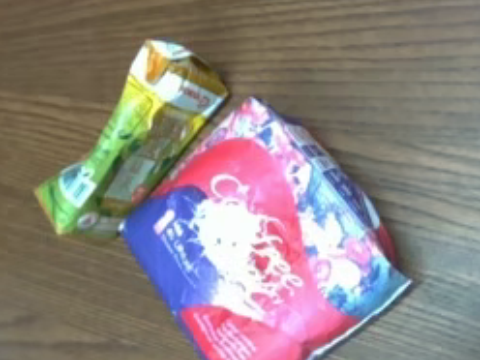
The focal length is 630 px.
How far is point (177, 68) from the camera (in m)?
0.37
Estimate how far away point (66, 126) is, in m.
0.47
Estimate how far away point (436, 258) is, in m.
0.35
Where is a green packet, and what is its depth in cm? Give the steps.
Position in the image: (175, 93)
Edges: (65, 233), (195, 57)
Size in pixels = √((195 - 65)² + (233 - 57)²) = 219 px
Physical size ≈ 13.7 cm
Distance from the camera = focal length · physical size / size in pixels = 630 · 13.7 / 219 = 39.4 cm
